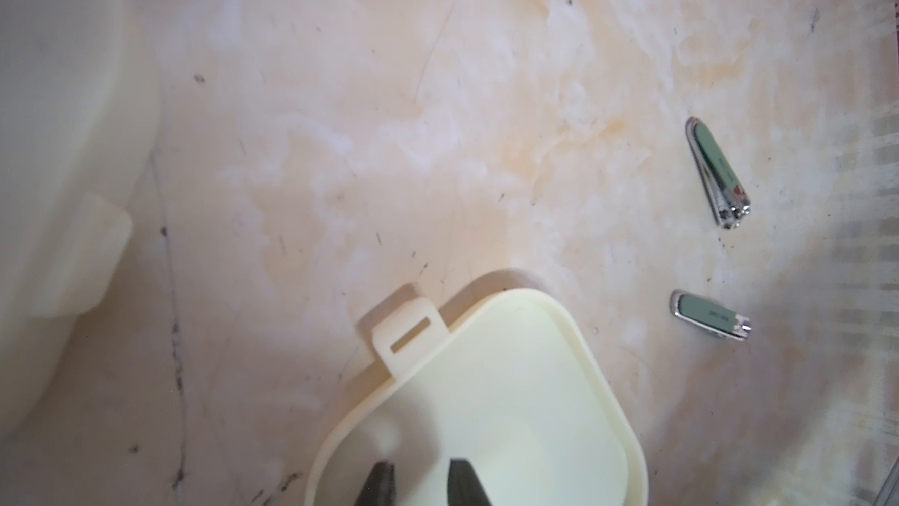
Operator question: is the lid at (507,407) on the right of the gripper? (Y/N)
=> Y
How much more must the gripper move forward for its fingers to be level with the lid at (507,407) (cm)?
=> approximately 2.2 cm
